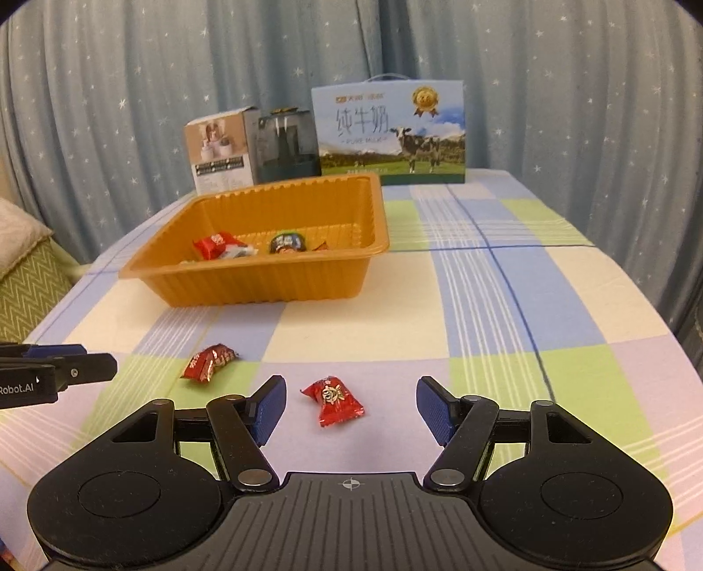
What's the camera-distance offset of the surface at 320,47 beyond the surface at 532,220? Measure in inches. Answer: 5.7 in
Depth reading at the surface at 374,353? Measure in inches. Answer: 10.0 in
Compute the depth of the orange plastic tray seen at 273,286 in camera coordinates. Measure in inches. Answer: 11.8 in
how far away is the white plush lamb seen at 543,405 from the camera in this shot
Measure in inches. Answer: I can't tell, because I don't see any white plush lamb.
